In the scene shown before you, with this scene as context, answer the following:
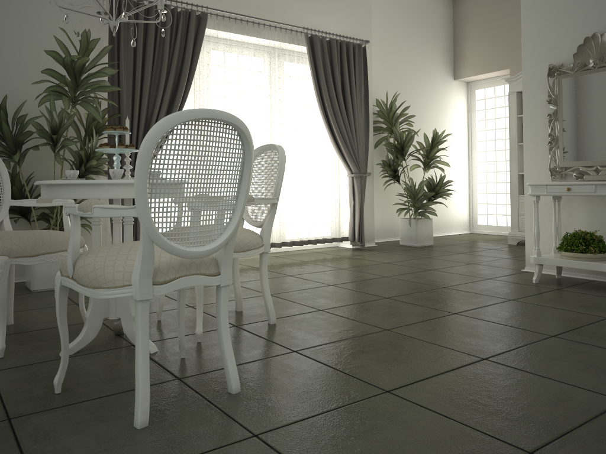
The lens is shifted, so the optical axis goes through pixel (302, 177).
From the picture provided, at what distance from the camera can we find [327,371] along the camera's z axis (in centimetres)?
222

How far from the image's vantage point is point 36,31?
462cm

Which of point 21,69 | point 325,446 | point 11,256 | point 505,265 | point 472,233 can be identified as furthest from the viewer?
point 472,233

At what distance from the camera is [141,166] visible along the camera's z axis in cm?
168

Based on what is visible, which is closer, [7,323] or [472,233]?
[7,323]

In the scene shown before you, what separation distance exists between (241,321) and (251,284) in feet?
3.88

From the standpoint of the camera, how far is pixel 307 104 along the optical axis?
20.6 feet

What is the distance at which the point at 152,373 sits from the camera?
7.31 ft

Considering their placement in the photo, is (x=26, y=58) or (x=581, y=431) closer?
(x=581, y=431)

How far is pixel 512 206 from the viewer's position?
6930mm

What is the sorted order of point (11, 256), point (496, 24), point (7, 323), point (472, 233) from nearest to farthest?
point (11, 256)
point (7, 323)
point (496, 24)
point (472, 233)

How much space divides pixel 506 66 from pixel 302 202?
392 cm

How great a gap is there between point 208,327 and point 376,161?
4884 mm

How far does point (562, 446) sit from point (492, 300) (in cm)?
208

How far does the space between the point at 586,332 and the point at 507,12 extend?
20.1 feet

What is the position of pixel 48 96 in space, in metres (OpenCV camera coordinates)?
(-2.05, -0.66, 4.21)

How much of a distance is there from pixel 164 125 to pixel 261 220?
1.56 m

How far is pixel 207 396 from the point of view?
6.47 feet

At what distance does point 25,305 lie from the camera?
355 cm

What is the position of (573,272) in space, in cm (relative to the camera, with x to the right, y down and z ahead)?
(230, 81, 444)

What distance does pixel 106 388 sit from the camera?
2.07 metres

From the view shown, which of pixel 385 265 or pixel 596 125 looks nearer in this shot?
pixel 596 125

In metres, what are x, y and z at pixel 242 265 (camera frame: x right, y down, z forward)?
(-0.61, 0.89, 5.33)
